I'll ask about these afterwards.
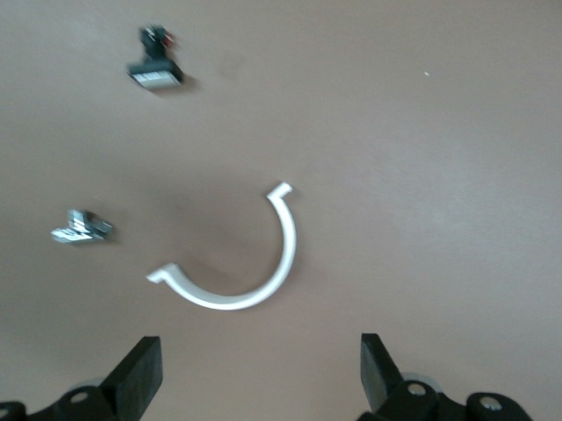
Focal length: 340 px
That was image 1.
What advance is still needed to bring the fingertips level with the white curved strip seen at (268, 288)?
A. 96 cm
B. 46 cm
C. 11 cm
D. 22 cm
D
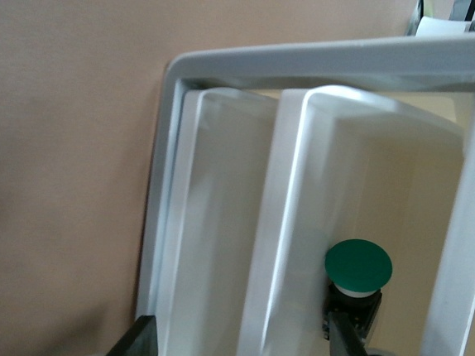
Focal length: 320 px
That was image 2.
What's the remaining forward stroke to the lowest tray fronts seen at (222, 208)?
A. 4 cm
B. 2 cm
A
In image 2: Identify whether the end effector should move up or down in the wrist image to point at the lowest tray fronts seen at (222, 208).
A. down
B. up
B
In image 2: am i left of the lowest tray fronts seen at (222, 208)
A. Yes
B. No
B
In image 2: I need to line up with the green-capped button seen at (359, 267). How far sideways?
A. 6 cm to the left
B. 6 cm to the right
B
